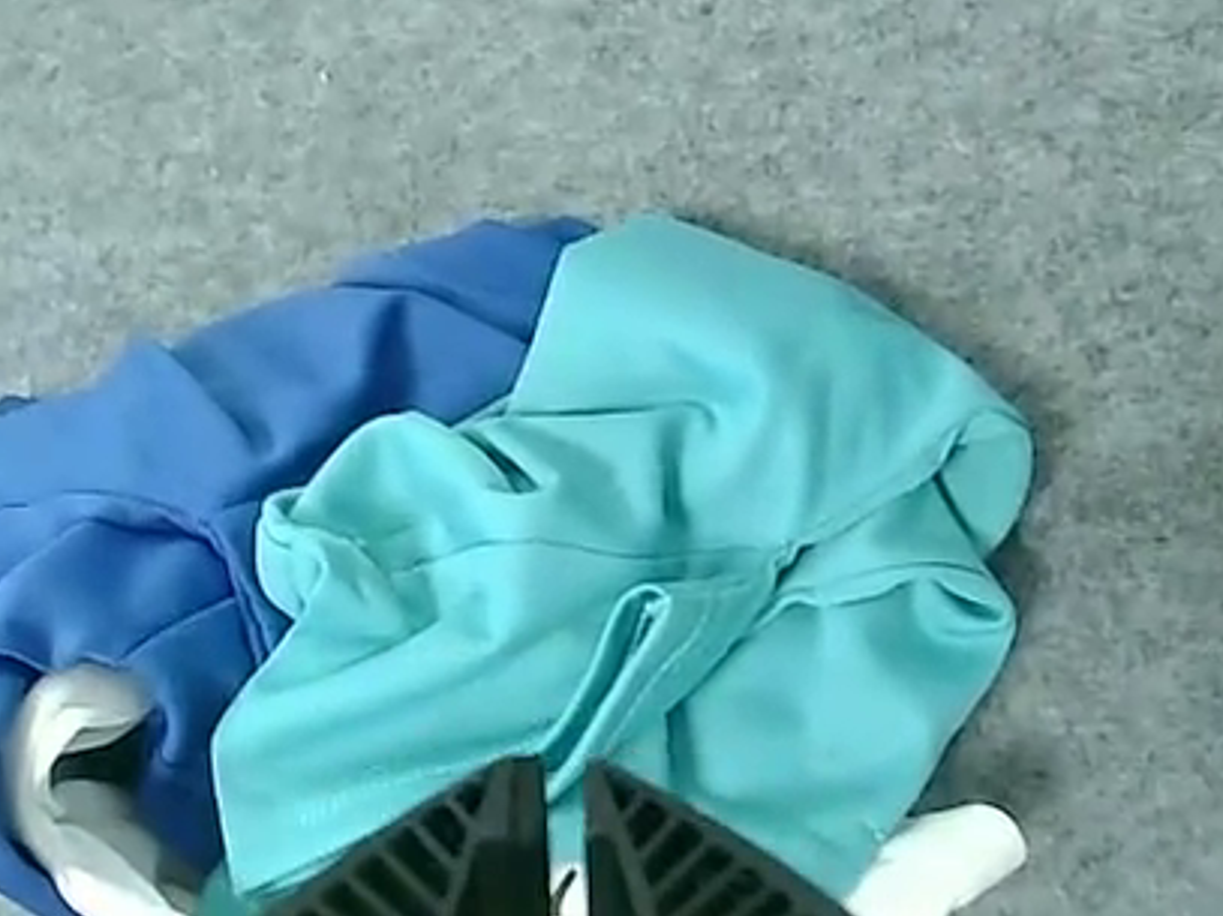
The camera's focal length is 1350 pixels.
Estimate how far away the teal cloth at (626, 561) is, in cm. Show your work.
True size ≈ 16.2 cm
Edges: (263, 581), (995, 542)
Apparent size = √((995 − 263)² + (581 − 542)²) = 733 px
Depth = focal length × true size ÷ apparent size = 1350 × 16.2 ÷ 733 = 29.8 cm
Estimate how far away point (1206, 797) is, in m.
0.298
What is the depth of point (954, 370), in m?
0.301
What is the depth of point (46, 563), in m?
0.276
